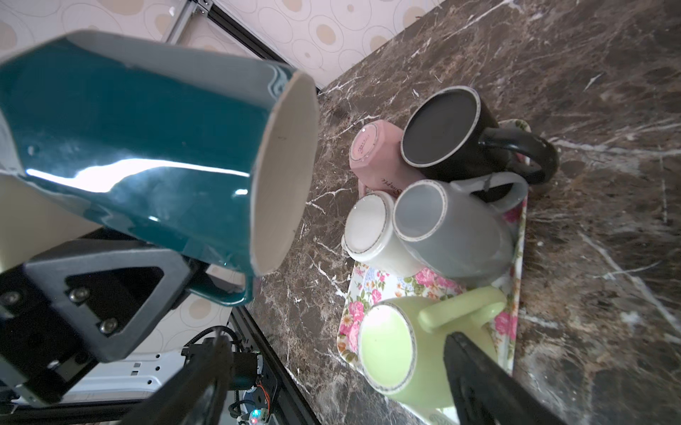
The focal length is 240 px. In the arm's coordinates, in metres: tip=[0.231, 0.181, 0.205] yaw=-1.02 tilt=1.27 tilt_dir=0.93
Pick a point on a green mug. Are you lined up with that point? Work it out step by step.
Green mug: pixel (408, 325)
Where the gripper would land if lowered vertically: (516, 368)
Offset right in the image: about -0.026 m
Offset up in the image: about 0.023 m
Image right, in the arm's axes = (cos(yaw), sin(yaw)) = (cos(-1.02), sin(-1.02)) = (0.523, -0.852)
Image up, in the arm's axes = (-sin(yaw), cos(yaw)) = (0.852, 0.523)
Move = offset right * image right + offset up * image up = -0.026 * (0.523, -0.852) + 0.023 * (0.852, 0.523) = (0.006, 0.034) m
Target = tip + move = (0.231, 0.181) + (0.006, 0.034) = (0.237, 0.215) m
Distance to move = sqrt(0.006^2 + 0.034^2) = 0.035 m
Lined up (within 0.02 m)? 0.035 >= 0.02, so no
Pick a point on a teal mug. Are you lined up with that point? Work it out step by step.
Teal mug: pixel (166, 139)
Where the gripper would land if lowered vertically: (516, 368)
Offset right in the image: about 0.007 m, ignoring height (the point only appears left of the landing spot because of the viewpoint)
Offset up in the image: about 0.048 m
Image right, in the arm's axes = (cos(yaw), sin(yaw)) = (cos(-1.02), sin(-1.02)) = (0.523, -0.852)
Image up, in the arm's axes = (-sin(yaw), cos(yaw)) = (0.852, 0.523)
Move = offset right * image right + offset up * image up = 0.007 * (0.523, -0.852) + 0.048 * (0.852, 0.523) = (0.045, 0.019) m
Target = tip + move = (0.231, 0.181) + (0.045, 0.019) = (0.276, 0.200) m
Distance to move = sqrt(0.045^2 + 0.019^2) = 0.049 m
Lined up (within 0.02 m)? 0.049 >= 0.02, so no
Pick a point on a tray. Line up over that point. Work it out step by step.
Tray: pixel (372, 287)
Where the gripper would land if lowered vertically: (516, 368)
Offset right in the image: about -0.146 m
Offset up in the image: about 0.102 m
Image right, in the arm's axes = (cos(yaw), sin(yaw)) = (cos(-1.02), sin(-1.02)) = (0.523, -0.852)
Image up, in the arm's axes = (-sin(yaw), cos(yaw)) = (0.852, 0.523)
Move = offset right * image right + offset up * image up = -0.146 * (0.523, -0.852) + 0.102 * (0.852, 0.523) = (0.011, 0.178) m
Target = tip + move = (0.231, 0.181) + (0.011, 0.178) = (0.242, 0.359) m
Distance to move = sqrt(0.011^2 + 0.178^2) = 0.178 m
Lined up before moving (within 0.02 m)? 0.178 >= 0.02, so no
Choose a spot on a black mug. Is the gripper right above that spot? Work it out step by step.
Black mug: pixel (457, 145)
Where the gripper would land if lowered vertically: (516, 368)
Offset right in the image: about 0.045 m, ignoring height (the point only appears left of the landing spot because of the viewpoint)
Offset up in the image: about 0.142 m
Image right, in the arm's axes = (cos(yaw), sin(yaw)) = (cos(-1.02), sin(-1.02)) = (0.523, -0.852)
Image up, in the arm's axes = (-sin(yaw), cos(yaw)) = (0.852, 0.523)
Move = offset right * image right + offset up * image up = 0.045 * (0.523, -0.852) + 0.142 * (0.852, 0.523) = (0.145, 0.036) m
Target = tip + move = (0.231, 0.181) + (0.145, 0.036) = (0.376, 0.217) m
Distance to move = sqrt(0.145^2 + 0.036^2) = 0.149 m
Lined up (within 0.02 m)? 0.149 >= 0.02, so no
